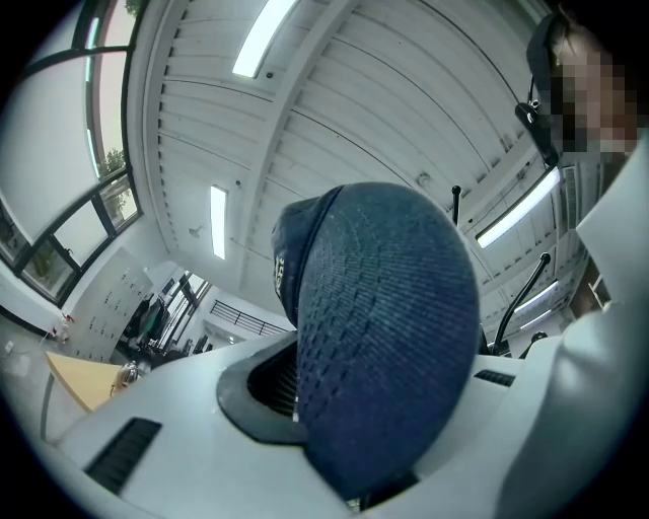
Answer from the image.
Q: Is point (411, 147) at less than 0.46m from the camera?
[1] No [2] Yes
A: 1
Q: From where this photo was taken, how far away is point (229, 260)?
[1] 4.04m [2] 2.48m
A: 2
Q: Which of the two, point (274, 119) or point (256, 127), is further from the camera?
[1] point (274, 119) [2] point (256, 127)
A: 2
Q: Judge whether point (222, 241) lies more than 0.72m away from the camera.
[1] No [2] Yes
A: 2
Q: From where this photo was taken, how far away is point (240, 211)?
[1] 1.81m [2] 0.96m
A: 1
Q: How far does point (249, 306) lie from the point of view of this shot?
[1] 4.59m [2] 2.18m [3] 6.67m [4] 3.16m
A: 3
Q: Point (249, 306) is how far from point (240, 211)?
[1] 3.02m [2] 6.19m
A: 2
